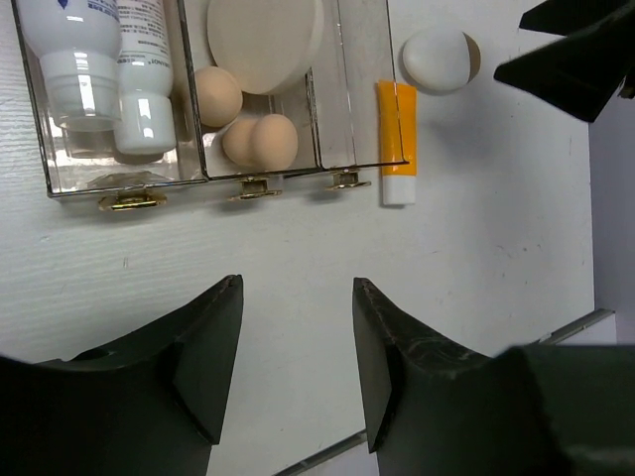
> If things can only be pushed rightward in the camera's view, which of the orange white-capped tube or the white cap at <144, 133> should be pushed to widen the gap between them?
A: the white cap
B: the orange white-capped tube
B: the orange white-capped tube
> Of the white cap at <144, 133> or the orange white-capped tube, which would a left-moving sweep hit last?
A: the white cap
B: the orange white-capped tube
A: the white cap
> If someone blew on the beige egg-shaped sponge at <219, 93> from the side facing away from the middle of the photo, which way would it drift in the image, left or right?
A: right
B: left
A: right
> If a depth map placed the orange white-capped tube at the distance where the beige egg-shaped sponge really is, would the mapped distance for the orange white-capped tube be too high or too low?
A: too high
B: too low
B: too low
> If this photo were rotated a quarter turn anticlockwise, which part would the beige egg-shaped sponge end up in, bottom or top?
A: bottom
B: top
A: bottom
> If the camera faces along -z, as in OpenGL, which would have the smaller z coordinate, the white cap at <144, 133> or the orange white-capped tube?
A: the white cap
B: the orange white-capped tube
B: the orange white-capped tube
